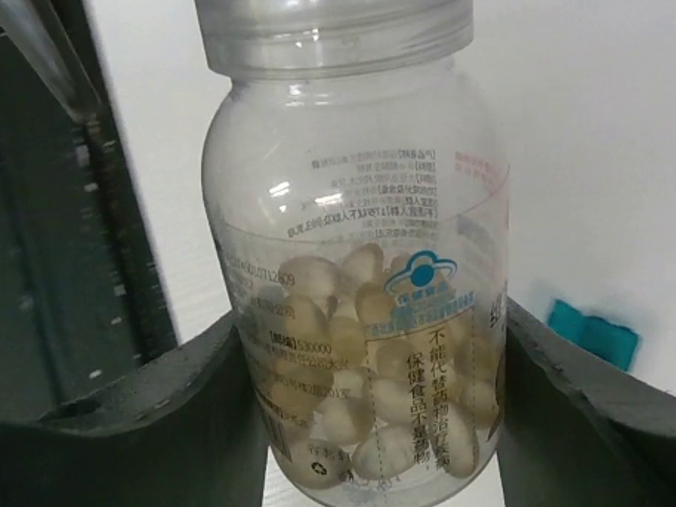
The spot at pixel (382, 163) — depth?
The depth is 7.9 centimeters.

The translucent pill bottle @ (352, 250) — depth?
The depth is 8.3 centimeters.

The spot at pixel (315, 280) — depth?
The depth is 8.6 centimeters.

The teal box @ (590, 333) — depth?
The depth is 36.6 centimeters.

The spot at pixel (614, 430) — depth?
The depth is 6.3 centimeters.

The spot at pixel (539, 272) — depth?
The depth is 38.9 centimeters.

